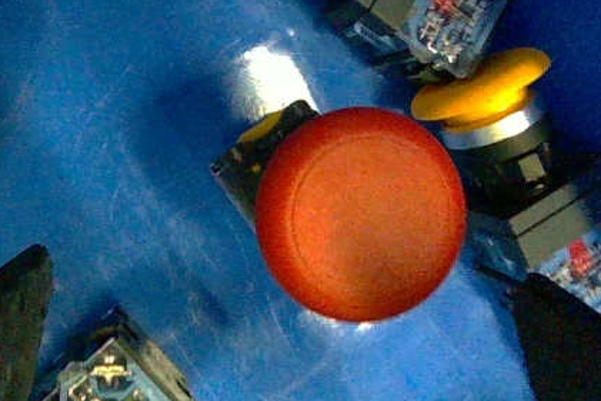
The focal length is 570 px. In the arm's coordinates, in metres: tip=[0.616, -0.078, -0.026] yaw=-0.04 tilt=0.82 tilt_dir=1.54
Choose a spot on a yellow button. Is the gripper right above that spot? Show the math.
Yellow button: at (483, 86)
Spot straight below the gripper: (281, 271)
Error right in the image ≈ 0.054 m
Error up in the image ≈ 0.049 m
Image right, in the arm's axes = (cos(yaw), sin(yaw)) = (cos(-0.04), sin(-0.04)) = (0.999, -0.040)
Image up, in the arm's axes = (-sin(yaw), cos(yaw)) = (0.040, 0.999)
Move = error right × image right + error up × image up = 0.054 × (0.999, -0.040) + 0.049 × (0.040, 0.999) = (0.056, 0.047) m
Target = tip + move = (0.616, -0.078) + (0.056, 0.047) = (0.672, -0.031) m
Length of the move = √(0.056² + 0.047²) = 0.073 m
Lined up (within 0.02 m)? 0.073 ≥ 0.02, so no
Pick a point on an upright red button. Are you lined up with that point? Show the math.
Upright red button: at (361, 211)
Spot straight below the gripper: (281, 271)
Error right in the image ≈ 0.012 m
Error up in the image ≈ 0.008 m
Image right, in the arm's axes = (cos(yaw), sin(yaw)) = (cos(-0.04), sin(-0.04)) = (0.999, -0.040)
Image up, in the arm's axes = (-sin(yaw), cos(yaw)) = (0.040, 0.999)
Move = error right × image right + error up × image up = 0.012 × (0.999, -0.040) + 0.008 × (0.040, 0.999) = (0.012, 0.008) m
Target = tip + move = (0.616, -0.078) + (0.012, 0.008) = (0.628, -0.070) m
Length of the move = √(0.012² + 0.008²) = 0.014 m
Lined up (within 0.02 m)? 0.014 < 0.02, so yes
